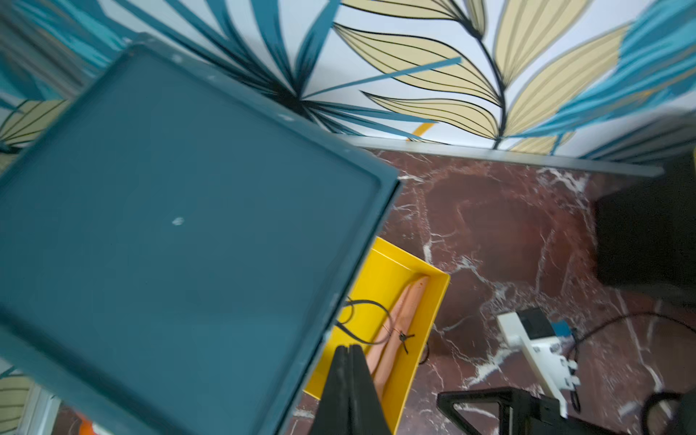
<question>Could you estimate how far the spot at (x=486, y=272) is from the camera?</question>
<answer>37.6 centimetres</answer>
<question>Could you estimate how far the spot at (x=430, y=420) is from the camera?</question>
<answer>32.2 centimetres</answer>
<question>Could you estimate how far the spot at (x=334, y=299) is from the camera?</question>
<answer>13.5 centimetres</answer>
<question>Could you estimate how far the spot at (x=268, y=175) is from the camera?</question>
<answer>15.3 centimetres</answer>
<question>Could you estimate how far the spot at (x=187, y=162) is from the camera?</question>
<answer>15.1 centimetres</answer>
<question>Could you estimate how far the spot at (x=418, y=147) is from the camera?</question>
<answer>42.6 centimetres</answer>
